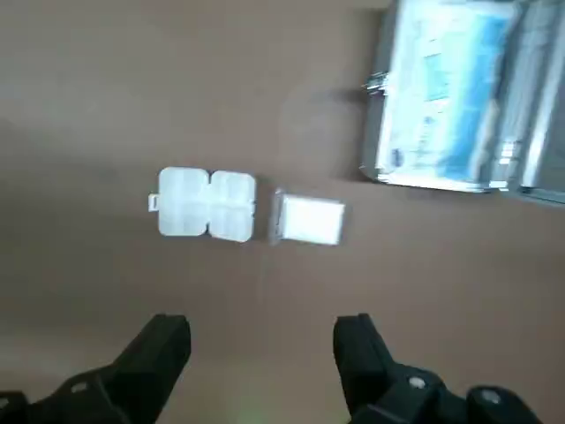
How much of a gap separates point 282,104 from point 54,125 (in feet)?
1.229

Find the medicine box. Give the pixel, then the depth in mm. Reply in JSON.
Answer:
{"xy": [184, 203], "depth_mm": 557}

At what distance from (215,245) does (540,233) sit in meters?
0.553

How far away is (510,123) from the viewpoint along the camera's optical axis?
16.97 inches

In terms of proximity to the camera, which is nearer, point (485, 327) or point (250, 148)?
point (250, 148)

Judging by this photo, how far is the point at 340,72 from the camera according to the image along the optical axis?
20.84 inches

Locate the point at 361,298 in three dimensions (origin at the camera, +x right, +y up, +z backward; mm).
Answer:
(134, -145, -601)

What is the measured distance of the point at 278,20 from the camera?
1.694 ft

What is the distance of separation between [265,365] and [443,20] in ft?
1.995

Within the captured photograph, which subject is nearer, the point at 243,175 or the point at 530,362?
the point at 243,175

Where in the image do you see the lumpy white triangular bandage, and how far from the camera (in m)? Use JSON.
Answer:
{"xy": [207, 204], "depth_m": 0.560}

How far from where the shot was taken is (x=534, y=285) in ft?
1.941

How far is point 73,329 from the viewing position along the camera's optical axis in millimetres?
623

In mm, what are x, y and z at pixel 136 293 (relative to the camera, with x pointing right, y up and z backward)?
(-266, -139, -607)

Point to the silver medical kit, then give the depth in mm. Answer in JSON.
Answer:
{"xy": [446, 97], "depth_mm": 447}

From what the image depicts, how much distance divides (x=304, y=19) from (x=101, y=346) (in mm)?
665

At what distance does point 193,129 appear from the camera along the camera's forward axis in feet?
1.803

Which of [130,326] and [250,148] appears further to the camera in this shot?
[130,326]

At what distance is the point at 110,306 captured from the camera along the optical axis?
2.009 feet

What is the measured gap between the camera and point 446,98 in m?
0.447
